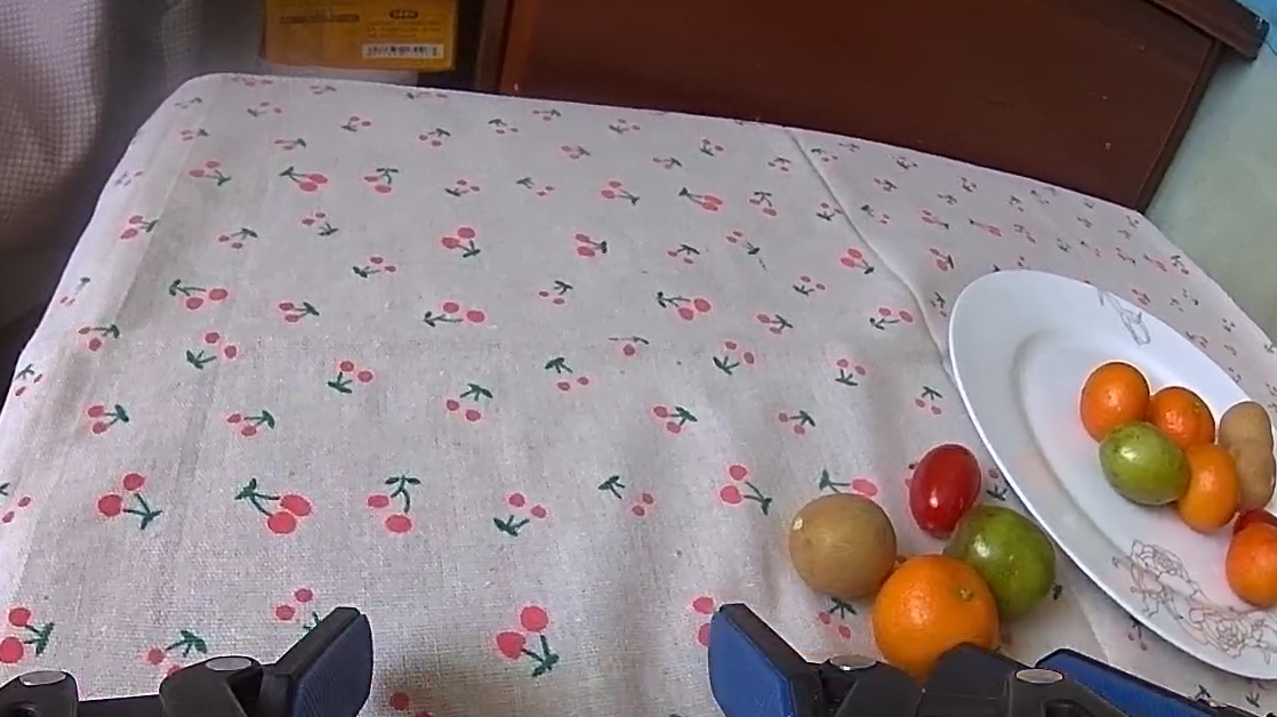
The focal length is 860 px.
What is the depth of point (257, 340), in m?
0.229
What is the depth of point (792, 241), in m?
0.325
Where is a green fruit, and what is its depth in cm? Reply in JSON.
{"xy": [1002, 560], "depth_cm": 19.3}
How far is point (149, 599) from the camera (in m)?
0.169
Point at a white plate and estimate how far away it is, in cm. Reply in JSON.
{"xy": [994, 360], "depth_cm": 27.7}
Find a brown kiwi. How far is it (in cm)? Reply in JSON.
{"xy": [843, 546], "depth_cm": 19.3}
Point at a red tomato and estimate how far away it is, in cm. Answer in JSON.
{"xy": [942, 488], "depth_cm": 22.0}
